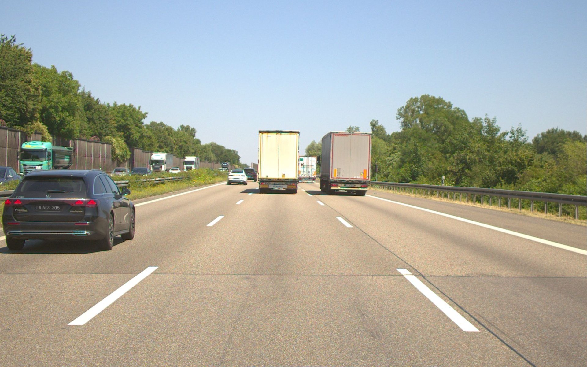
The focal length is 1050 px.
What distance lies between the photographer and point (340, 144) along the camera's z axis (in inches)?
2529

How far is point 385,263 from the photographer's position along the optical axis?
16715 millimetres

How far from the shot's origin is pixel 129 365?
7.97m

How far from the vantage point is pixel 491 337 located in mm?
9701

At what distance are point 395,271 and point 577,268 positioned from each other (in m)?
2.93

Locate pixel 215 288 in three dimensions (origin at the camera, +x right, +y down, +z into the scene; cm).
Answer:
(-96, 136, 1314)

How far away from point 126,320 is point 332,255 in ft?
26.4

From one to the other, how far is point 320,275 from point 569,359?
655 centimetres

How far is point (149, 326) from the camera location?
9955mm

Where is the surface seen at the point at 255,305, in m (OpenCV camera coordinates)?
(-0.40, 1.38, 11.58)

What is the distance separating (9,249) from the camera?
18.8 m

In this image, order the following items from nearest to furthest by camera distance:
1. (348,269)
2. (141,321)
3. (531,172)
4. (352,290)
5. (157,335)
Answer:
1. (157,335)
2. (141,321)
3. (352,290)
4. (348,269)
5. (531,172)

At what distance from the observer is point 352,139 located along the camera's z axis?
6445cm

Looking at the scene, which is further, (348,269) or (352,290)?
(348,269)

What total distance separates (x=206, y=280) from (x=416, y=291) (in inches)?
113

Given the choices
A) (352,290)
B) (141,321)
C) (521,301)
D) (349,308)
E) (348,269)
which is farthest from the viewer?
(348,269)

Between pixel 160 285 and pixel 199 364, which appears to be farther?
pixel 160 285

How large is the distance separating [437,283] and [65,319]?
5.50 metres

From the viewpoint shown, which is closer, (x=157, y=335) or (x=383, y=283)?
(x=157, y=335)

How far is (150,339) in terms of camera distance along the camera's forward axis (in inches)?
366

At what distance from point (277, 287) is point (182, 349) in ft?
15.2

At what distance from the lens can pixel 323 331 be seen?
32.2ft

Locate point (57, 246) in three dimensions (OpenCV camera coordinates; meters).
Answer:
(-3.70, 1.04, 16.54)
